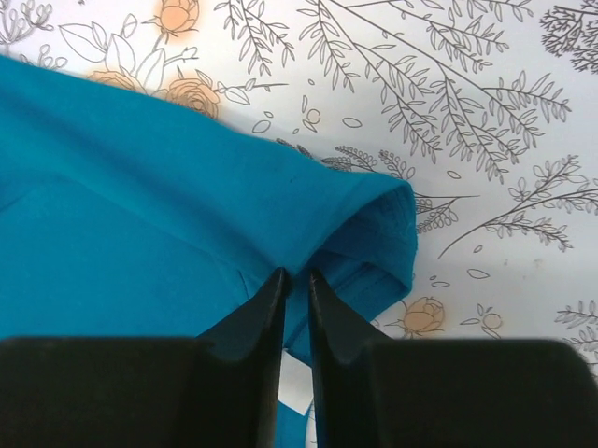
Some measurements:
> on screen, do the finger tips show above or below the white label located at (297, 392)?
Above.
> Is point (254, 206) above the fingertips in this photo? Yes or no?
Yes.
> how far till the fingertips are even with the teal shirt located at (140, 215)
Roughly 3.7 centimetres.
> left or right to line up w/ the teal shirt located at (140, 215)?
Left.
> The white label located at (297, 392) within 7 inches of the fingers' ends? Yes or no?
Yes.
